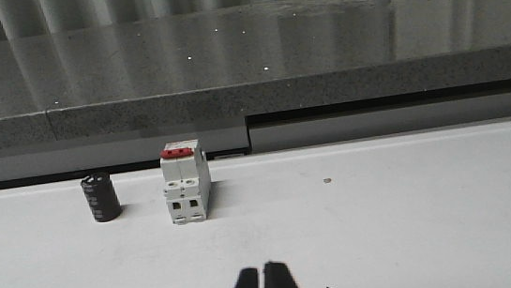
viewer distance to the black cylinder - 47.7 cm.
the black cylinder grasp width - 2.8 cm.
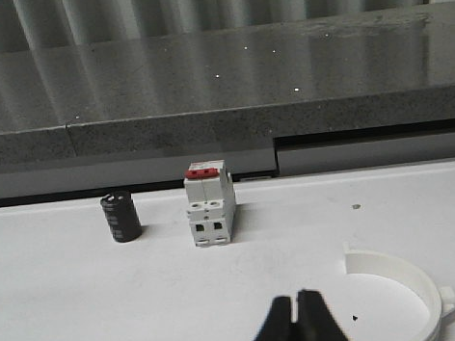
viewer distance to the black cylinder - 47.7 cm.
